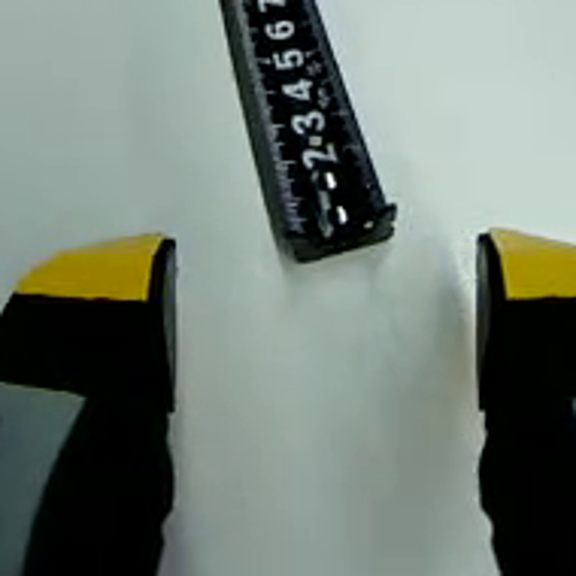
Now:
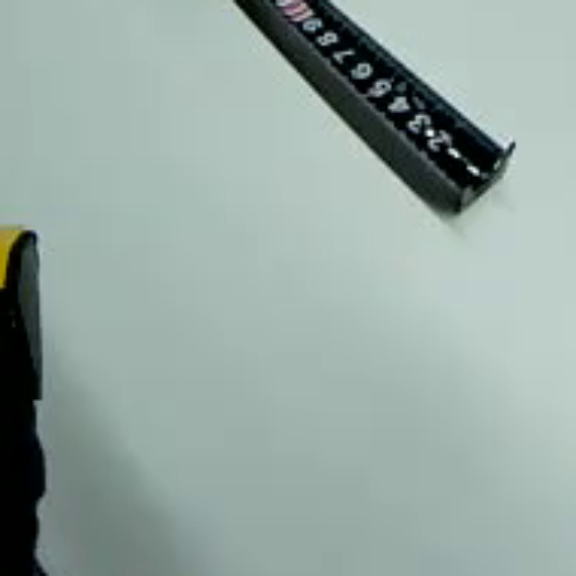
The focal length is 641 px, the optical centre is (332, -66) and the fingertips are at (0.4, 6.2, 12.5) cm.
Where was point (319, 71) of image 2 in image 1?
[235, 14]
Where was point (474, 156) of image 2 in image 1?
[349, 197]
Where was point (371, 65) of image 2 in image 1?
[295, 26]
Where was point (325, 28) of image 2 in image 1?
out of view
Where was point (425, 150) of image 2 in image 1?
[294, 163]
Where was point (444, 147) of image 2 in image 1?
[322, 167]
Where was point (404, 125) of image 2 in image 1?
[288, 119]
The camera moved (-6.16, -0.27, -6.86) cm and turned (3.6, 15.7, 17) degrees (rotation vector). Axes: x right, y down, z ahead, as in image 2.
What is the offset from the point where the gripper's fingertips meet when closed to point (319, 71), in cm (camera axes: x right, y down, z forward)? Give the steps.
Same point in image 1: (235, 14)
Lens distortion: small
With the camera's turn undone = (235, 14) rotated by (-3.6, -15.7, -17) degrees = (81, 118)
Shift in x = 81 - 319 = -238 px
Pixels from centre = 81 - 332 = -251 px
Depth = (focal length · move right - pixels from centre · move ahead) / shift = (641 · (-6.16) - (-251) · (-6.86)) / (-238) = (-3948.56 - 1721.86) / (-238) = -5670.42 / (-238) = 23.8 cm
Right of the camera = (x - centre x) · depth / focal length = (319 - 332) · 23.8 / 641 = -0.5 cm
Down from the camera = (y - centre y) · depth / focal length = (71 - (-66)) · 23.8 / 641 = 5.1 cm
From the fingertips = (right, down, depth) - fingertips = (-0.5, 5.1, 23.8) - (0.4, 6.2, 12.5) = (-0.9, -1.1, 11.3) cm
Between the fingers? no
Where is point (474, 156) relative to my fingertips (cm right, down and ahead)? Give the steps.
Same point in image 1: (349, 197)
Lens distortion: large, but it mostly cancels out here
With the camera's turn undone = (349, 197) rotated by (-3.6, -15.7, -17) degrees = (258, 258)
Shift in x = 258 - 474 = -216 px
Pixels from centre = 258 - 332 = -74 px
Depth = (focal length · move right - pixels from centre · move ahead) / shift = (641 · (-6.16) - (-74) · (-6.86)) / (-216) = (-3948.56 - 507.64) / (-216) = -4456.2 / (-216) = 20.6 cm
Right of the camera ≈ 4.8 cm
Down from the camera ≈ 7.6 cm
From the fingertips = (right, down, depth) - fingertips = (4.8, 7.6, 20.6) - (0.4, 6.2, 12.5) = (4.4, 1.4, 8.1) cm
Between the fingers? no
